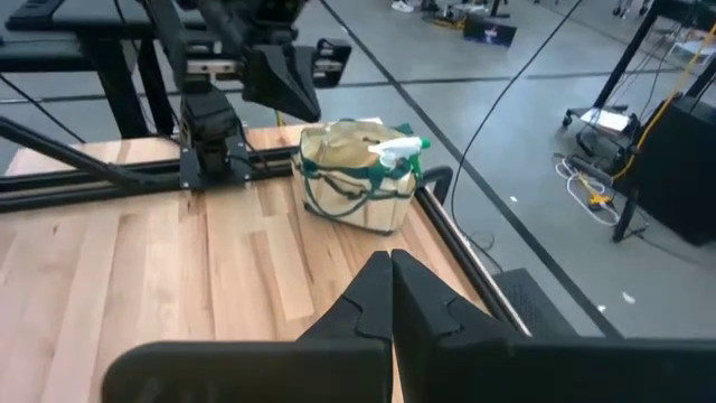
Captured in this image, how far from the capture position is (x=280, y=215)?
644 millimetres

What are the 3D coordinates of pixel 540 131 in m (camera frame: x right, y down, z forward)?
(1.427, -0.551, 2.762)

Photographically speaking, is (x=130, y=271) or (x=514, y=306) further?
(x=514, y=306)

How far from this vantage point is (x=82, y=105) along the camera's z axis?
92.61 inches

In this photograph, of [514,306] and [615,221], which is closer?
[514,306]

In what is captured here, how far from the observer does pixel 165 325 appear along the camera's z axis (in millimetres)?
477

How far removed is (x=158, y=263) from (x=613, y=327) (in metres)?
1.79

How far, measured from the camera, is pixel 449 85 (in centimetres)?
318.8

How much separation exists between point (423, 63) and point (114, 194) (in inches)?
131.74

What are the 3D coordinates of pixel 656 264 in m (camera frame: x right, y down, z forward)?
(1.552, 0.316, 1.844)

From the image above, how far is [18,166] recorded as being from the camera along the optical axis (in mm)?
649

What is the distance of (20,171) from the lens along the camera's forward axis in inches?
25.08

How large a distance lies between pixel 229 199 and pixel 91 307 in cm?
26.2

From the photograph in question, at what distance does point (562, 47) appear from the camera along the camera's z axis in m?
4.26

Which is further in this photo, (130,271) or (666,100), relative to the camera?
(666,100)

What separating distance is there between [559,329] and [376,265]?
79.2 centimetres

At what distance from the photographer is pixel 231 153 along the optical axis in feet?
2.25

